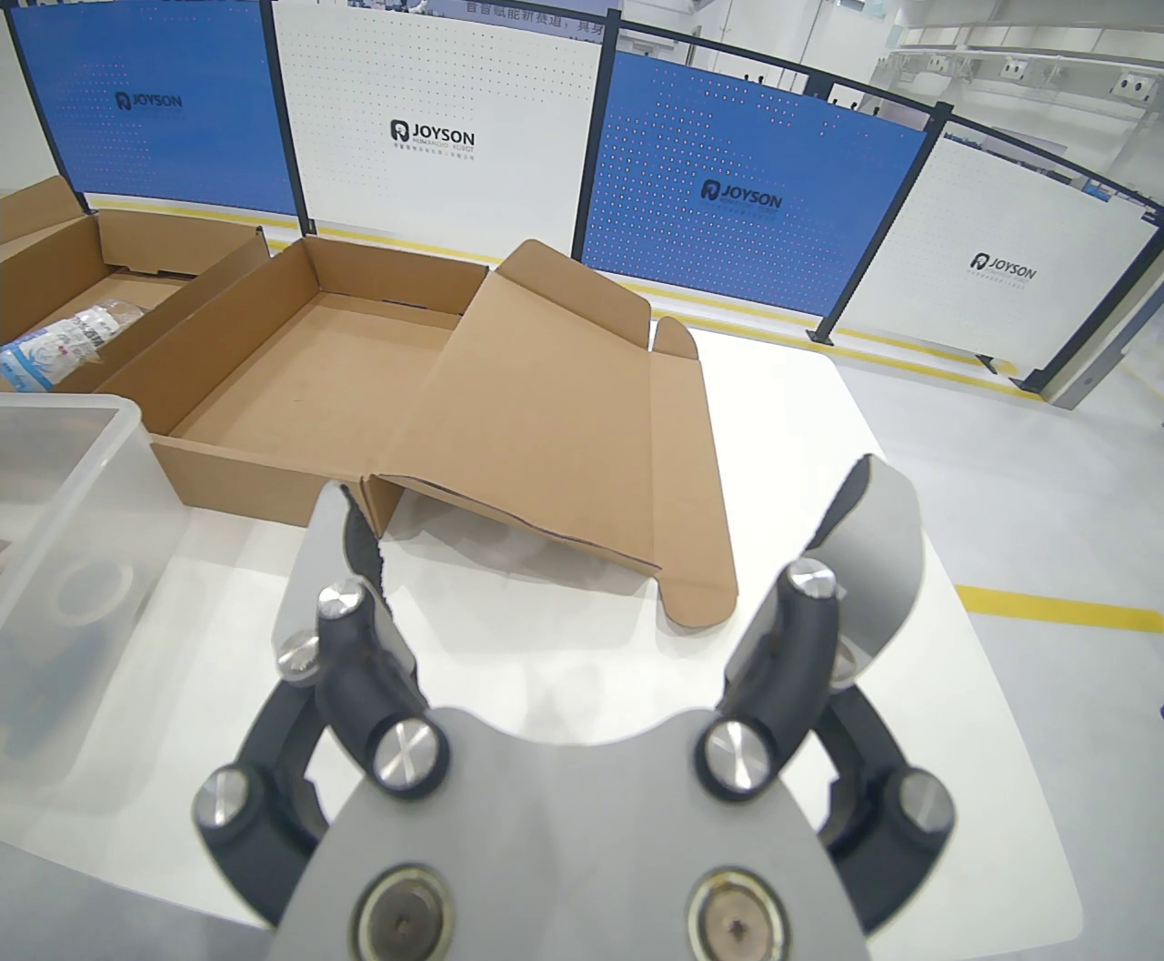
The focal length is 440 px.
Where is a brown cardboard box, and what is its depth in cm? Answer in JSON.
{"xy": [535, 411], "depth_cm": 35.9}
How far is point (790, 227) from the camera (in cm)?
216.1
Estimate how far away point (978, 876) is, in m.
0.216
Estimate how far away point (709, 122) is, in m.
1.894
